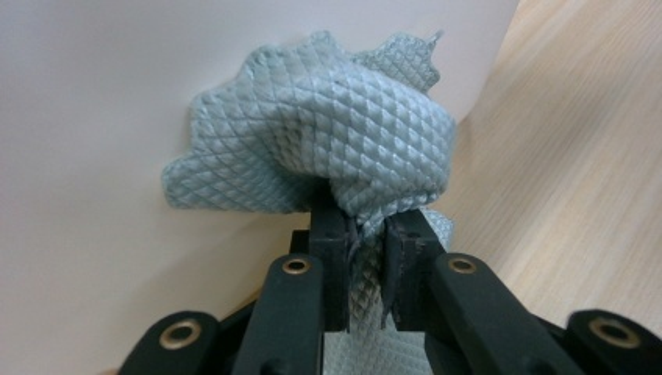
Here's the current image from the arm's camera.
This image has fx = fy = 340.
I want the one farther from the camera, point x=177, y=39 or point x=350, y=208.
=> point x=350, y=208
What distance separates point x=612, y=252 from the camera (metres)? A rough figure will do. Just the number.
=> 0.14
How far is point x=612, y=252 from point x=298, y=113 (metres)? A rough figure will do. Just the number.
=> 0.15
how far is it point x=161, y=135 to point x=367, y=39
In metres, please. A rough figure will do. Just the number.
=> 0.06
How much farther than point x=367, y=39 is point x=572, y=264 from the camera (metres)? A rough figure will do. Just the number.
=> 0.05
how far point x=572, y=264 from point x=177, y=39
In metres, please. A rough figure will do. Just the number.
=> 0.16
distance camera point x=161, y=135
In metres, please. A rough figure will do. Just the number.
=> 0.07
